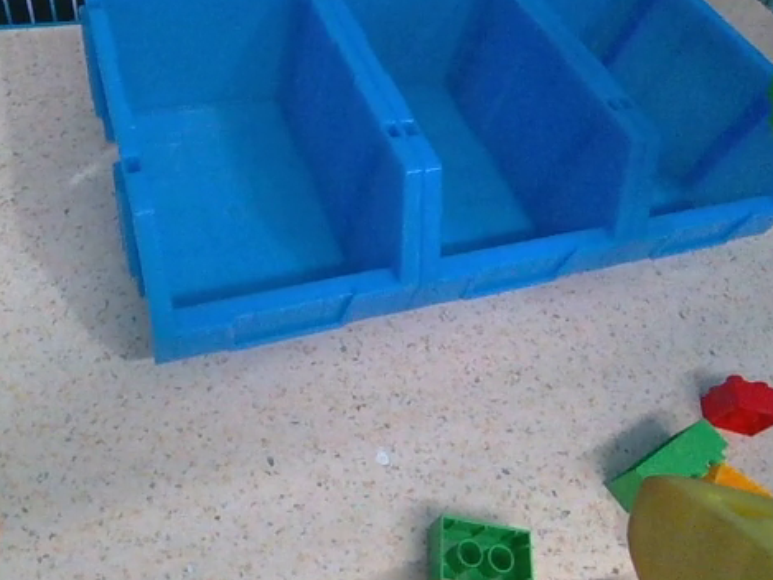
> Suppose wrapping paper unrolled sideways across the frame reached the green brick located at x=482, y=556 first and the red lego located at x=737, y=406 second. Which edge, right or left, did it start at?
left
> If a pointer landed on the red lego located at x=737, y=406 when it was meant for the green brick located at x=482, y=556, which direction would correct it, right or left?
left
